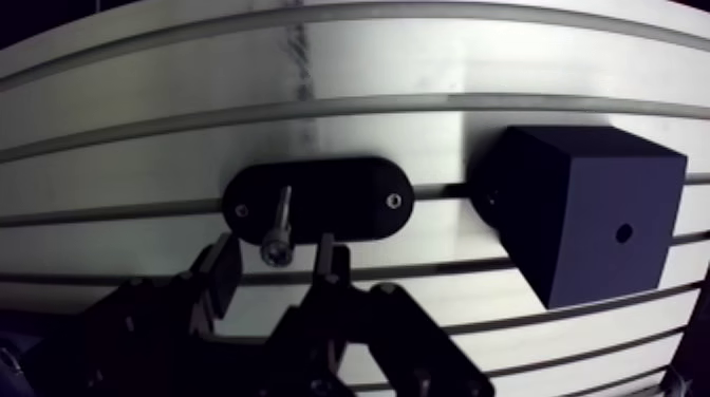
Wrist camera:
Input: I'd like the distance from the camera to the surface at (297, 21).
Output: 19.1 cm or so.
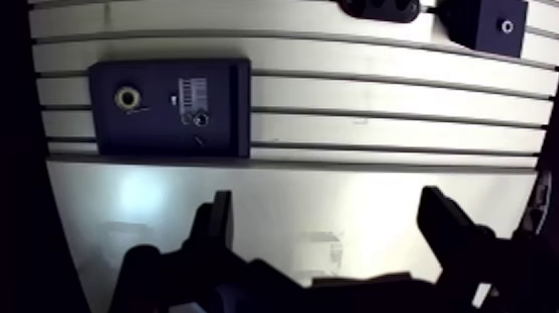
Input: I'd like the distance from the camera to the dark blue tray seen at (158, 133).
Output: 50.5 cm or so.
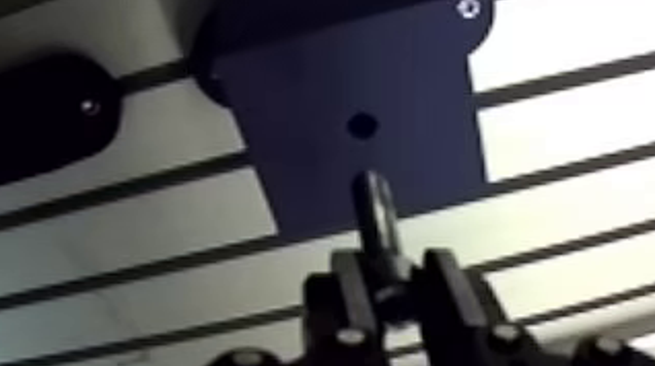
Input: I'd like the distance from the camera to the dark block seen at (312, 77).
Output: 23.7 cm or so.
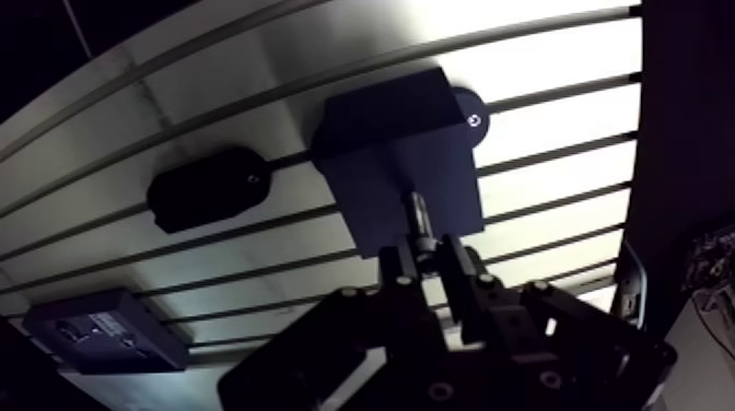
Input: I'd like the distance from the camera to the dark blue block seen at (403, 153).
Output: 20.0 cm or so.
